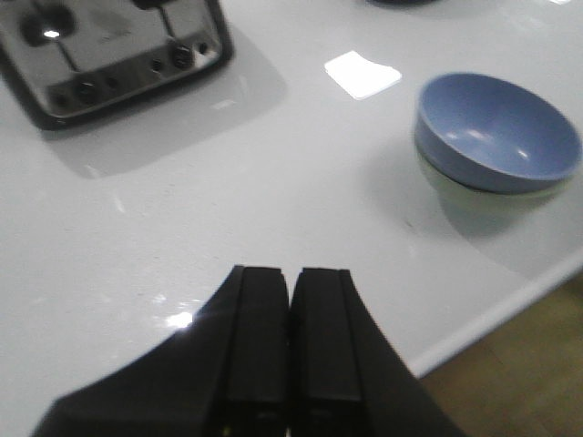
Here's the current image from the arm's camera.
Prompt: Which has the larger depth value, the spot at pixel (527, 395) or the spot at pixel (189, 171)? Answer in a sentence.
Response: Of the spot at pixel (527, 395) and the spot at pixel (189, 171), the camera is farther from the spot at pixel (527, 395).

Prompt: Report the depth value at the spot at pixel (61, 337). [centimeters] Answer in a sentence.
Response: From the lens, the spot at pixel (61, 337) is about 37.2 centimeters away.

Prompt: i need the depth for the spot at pixel (145, 34)
[centimeters] Answer in a sentence.
Response: The scene depth at the spot at pixel (145, 34) is 51.1 centimeters.

Prompt: what depth is the spot at pixel (46, 232) at
[centimeters] Answer in a sentence.
Response: The camera is separated from the spot at pixel (46, 232) by 45.0 centimeters.

Prompt: does the spot at pixel (410, 289) sit further than 30 centimeters away from the lens
(Y/N)
Response: Y

Prompt: How far back from the lens is the spot at pixel (401, 164), in centimeters? Answer in a sentence.
Response: The spot at pixel (401, 164) has a depth from the camera of 45.4 centimeters.

